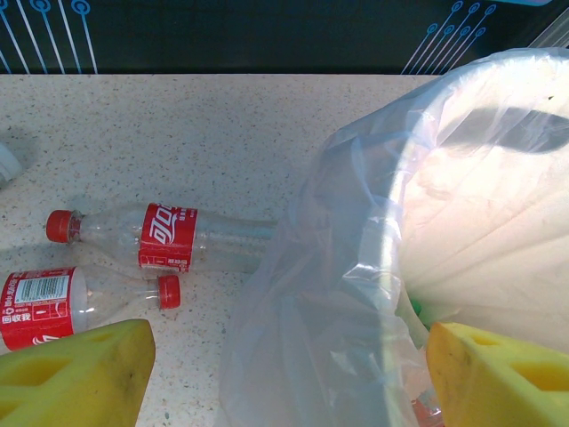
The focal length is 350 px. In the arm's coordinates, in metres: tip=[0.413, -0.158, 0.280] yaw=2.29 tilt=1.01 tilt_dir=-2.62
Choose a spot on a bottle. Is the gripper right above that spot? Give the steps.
Bottle: at (158, 236)
Where the gripper would land: (203, 385)
Offset right in the image ≈ -0.059 m
Offset up in the image ≈ 0.115 m
Image right, in the arm's axes = (cos(yaw), sin(yaw)) = (cos(2.29), sin(2.29)) = (-0.659, 0.752)
Image up, in the arm's axes = (-sin(yaw), cos(yaw)) = (-0.752, -0.659)
Move = offset right × image right + offset up × image up = -0.059 × (-0.659, 0.752) + 0.115 × (-0.752, -0.659) = (-0.048, -0.120) m
New position = tip + move = (0.413, -0.158) + (-0.048, -0.120) = (0.365, -0.278) m
Length of the move = √((-0.048)² + (-0.120)²) = 0.129 m
Lined up (within 0.02 m)? 0.129 ≥ 0.02, so no
